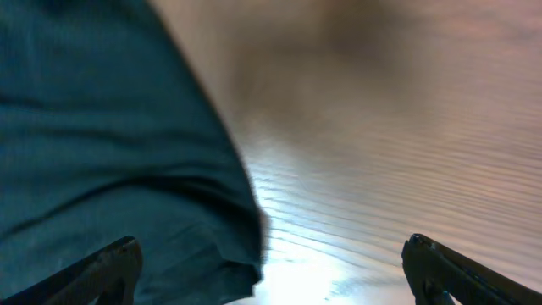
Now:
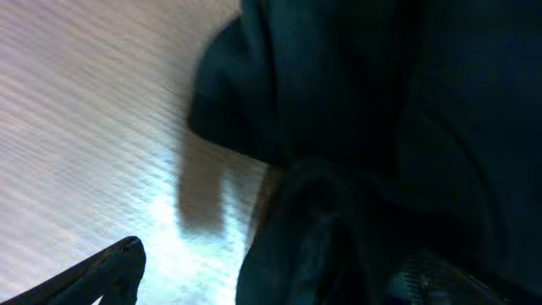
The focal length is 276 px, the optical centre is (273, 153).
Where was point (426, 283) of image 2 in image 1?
on the gripper
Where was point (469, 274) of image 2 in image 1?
on the gripper
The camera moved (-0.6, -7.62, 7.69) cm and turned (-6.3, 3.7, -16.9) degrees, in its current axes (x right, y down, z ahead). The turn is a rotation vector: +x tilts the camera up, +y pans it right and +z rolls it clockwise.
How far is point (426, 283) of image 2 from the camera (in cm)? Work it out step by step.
Same point in image 1: it moves with the camera, so can't triangulate
Depth ~ 8.0 cm
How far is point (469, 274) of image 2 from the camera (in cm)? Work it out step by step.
Same point in image 1: it moves with the camera, so can't triangulate
Depth ~ 6.9 cm
